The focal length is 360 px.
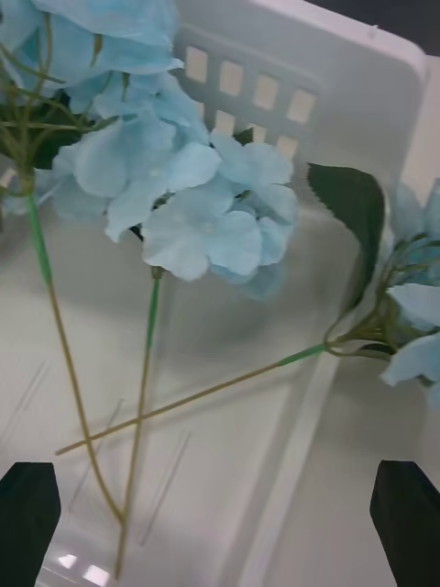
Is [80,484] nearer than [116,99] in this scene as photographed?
No

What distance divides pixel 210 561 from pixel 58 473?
0.113 metres

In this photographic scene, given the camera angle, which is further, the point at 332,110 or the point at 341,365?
the point at 341,365

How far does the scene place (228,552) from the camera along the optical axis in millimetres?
228

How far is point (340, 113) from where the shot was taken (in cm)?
22.4

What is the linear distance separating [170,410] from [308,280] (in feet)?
0.464

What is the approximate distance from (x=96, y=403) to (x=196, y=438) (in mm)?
72

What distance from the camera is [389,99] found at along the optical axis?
206 mm

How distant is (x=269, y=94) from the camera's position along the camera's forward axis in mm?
233

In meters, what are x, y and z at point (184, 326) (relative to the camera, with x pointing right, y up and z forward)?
(-0.024, -0.024, 0.264)

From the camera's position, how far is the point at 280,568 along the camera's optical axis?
0.231 m

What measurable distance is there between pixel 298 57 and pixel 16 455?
302 mm

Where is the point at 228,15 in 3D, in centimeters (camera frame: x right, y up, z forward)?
(0.6, 15.6, 19.9)

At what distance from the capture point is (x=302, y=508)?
0.241 m

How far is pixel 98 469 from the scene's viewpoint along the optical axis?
23.4cm

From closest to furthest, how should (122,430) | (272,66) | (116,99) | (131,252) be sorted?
(116,99), (272,66), (122,430), (131,252)

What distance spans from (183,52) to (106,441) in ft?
0.856

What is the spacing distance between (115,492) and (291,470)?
11.5cm

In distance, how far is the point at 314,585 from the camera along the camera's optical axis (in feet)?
0.755

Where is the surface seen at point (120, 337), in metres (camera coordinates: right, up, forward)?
(-0.070, -0.031, 0.258)

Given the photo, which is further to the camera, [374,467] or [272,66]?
[374,467]

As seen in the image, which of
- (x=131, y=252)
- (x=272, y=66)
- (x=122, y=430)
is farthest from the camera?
(x=131, y=252)

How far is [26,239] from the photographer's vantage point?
10.63 inches
